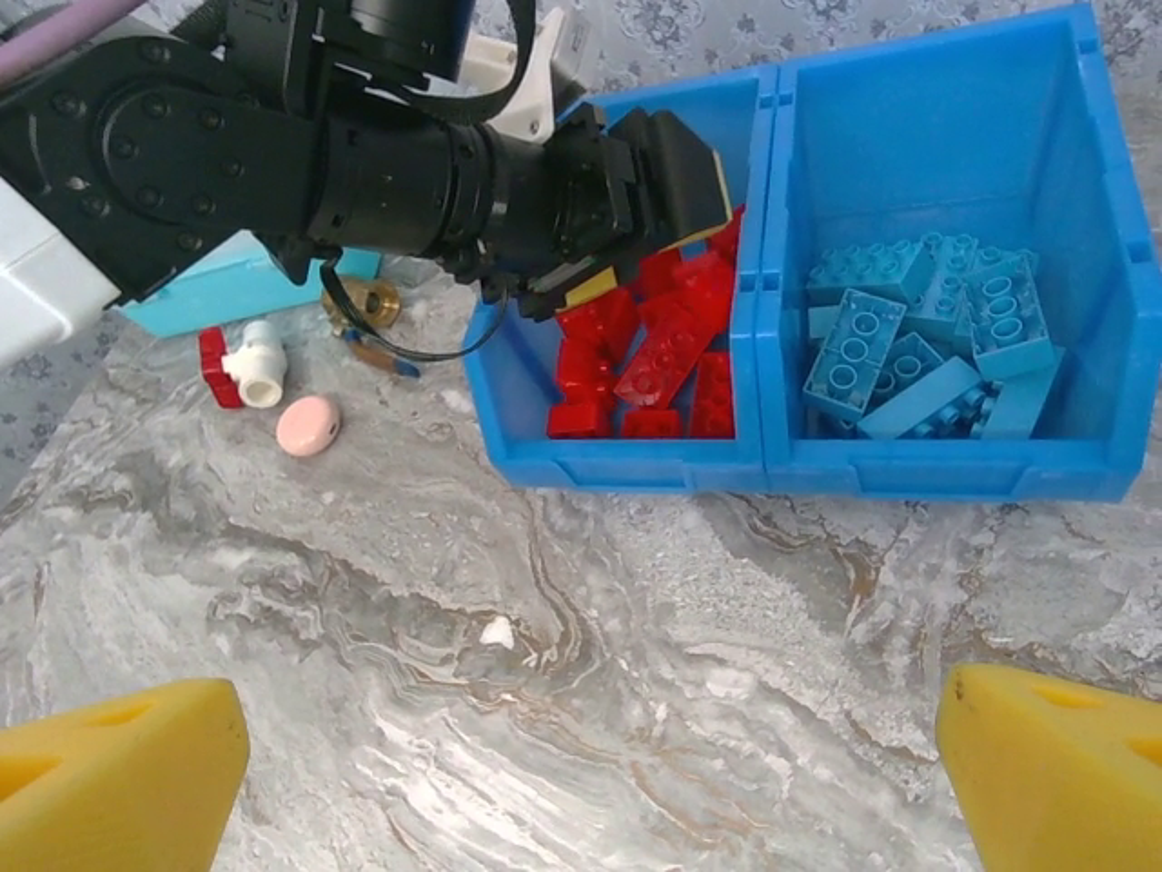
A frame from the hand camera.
1. If this photo were flipped top-to-bottom, on which side would the light blue brick located at (x=841, y=382) appear, left or right?
right
2. If the robot kept only the left half of the image, would the part of the blue bin located at (x=983, y=131) still be visible?
no
